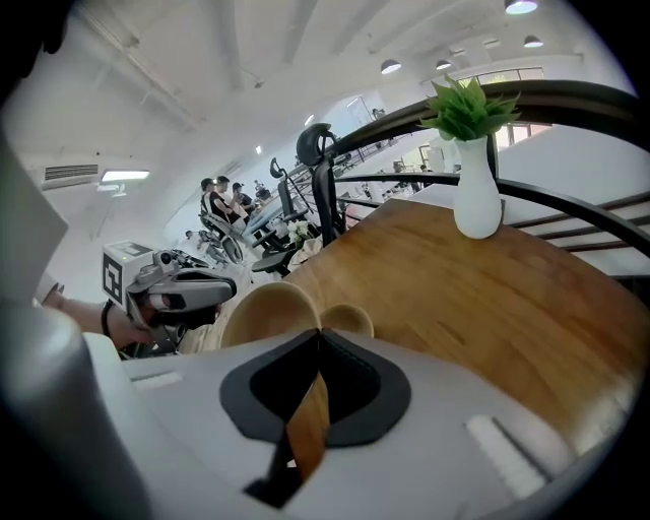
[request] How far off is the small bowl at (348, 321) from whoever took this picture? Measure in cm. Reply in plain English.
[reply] Maybe 27.2cm.
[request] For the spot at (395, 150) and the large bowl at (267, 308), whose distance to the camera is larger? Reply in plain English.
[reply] The more distant is the spot at (395, 150).
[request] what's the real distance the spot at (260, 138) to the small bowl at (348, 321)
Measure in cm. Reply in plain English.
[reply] 498.0cm or so.
